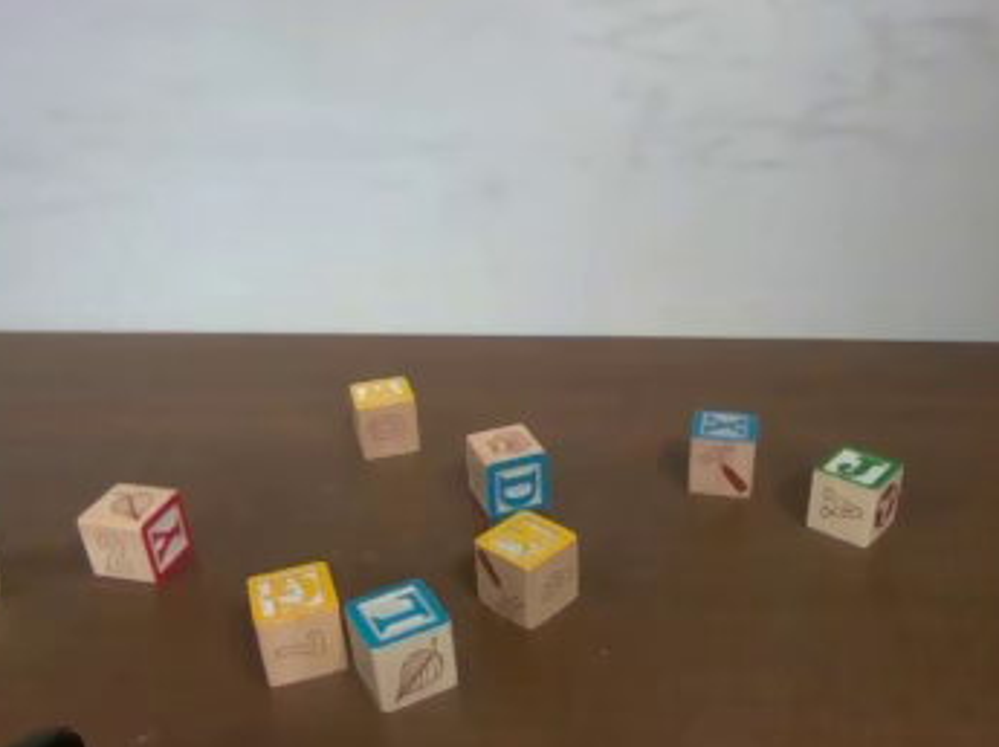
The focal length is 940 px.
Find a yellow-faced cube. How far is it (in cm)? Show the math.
Pixel: (522, 548)
Edge pixels: (527, 513), (527, 626)
Size in pixels = 626 - 513 = 113 px
Physical size ≈ 4.5 cm
Distance = focal length × physical size / size in pixels = 940 × 4.5 / 113 = 37.4 cm
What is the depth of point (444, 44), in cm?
55.1
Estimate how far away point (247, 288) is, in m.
0.63
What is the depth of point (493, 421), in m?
0.53
